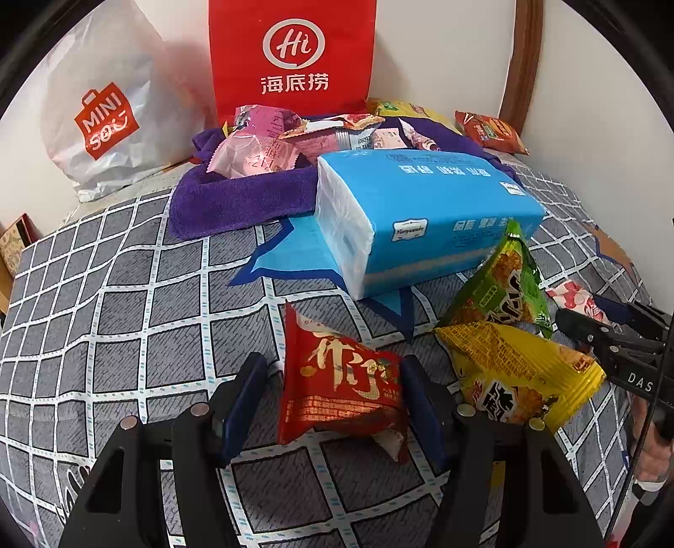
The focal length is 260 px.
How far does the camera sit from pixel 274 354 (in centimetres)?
12.2

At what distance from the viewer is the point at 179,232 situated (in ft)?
0.568

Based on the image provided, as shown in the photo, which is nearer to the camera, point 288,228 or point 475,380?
point 475,380

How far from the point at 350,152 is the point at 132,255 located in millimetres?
181

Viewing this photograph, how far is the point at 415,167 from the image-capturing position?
5.39 inches

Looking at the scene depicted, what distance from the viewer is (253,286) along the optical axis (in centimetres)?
14.9

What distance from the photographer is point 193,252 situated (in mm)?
168

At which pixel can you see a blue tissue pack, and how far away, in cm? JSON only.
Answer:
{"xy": [426, 219], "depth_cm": 11.3}

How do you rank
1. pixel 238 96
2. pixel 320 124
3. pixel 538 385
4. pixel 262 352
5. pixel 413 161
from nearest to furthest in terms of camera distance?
pixel 538 385, pixel 262 352, pixel 413 161, pixel 320 124, pixel 238 96

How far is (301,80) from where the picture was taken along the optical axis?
270 mm

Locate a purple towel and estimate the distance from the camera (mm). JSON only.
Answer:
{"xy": [236, 197], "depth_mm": 166}

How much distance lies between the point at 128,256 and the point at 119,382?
0.349ft

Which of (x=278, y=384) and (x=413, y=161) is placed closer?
(x=278, y=384)

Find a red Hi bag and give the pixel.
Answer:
[291, 55]

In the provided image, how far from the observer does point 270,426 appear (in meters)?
0.099

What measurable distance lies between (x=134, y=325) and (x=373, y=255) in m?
0.147

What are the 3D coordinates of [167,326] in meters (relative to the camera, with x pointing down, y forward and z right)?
(0.019, 0.128, -0.096)

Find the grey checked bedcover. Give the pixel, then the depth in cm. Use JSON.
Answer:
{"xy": [126, 320], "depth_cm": 12.7}

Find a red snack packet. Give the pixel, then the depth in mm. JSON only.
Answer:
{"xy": [337, 387], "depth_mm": 88}

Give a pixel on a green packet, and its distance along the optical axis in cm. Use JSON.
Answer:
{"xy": [501, 287], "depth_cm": 10.3}

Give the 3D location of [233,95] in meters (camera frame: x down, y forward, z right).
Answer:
(-0.275, 0.263, -0.137)

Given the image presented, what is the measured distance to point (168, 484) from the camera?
7.3 cm

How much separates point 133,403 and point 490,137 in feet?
2.191
